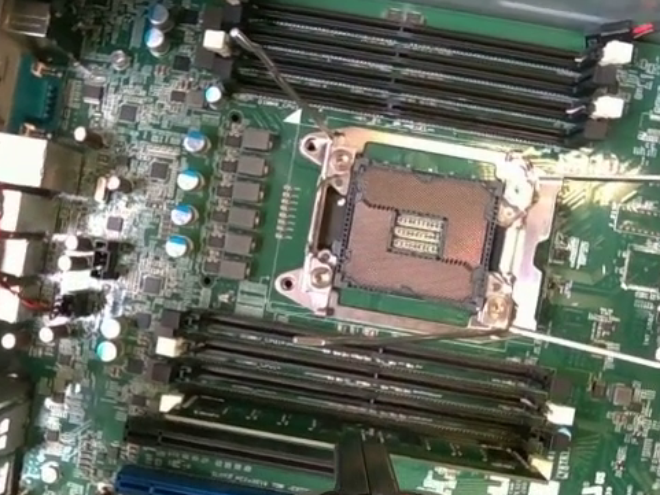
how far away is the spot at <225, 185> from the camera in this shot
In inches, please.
8.5 inches
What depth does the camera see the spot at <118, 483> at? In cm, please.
20.6 centimetres
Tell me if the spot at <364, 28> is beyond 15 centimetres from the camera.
yes
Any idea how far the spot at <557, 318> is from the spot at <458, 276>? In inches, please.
1.7 inches
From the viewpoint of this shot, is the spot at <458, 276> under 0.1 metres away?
no
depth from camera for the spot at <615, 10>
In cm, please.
19.9 centimetres
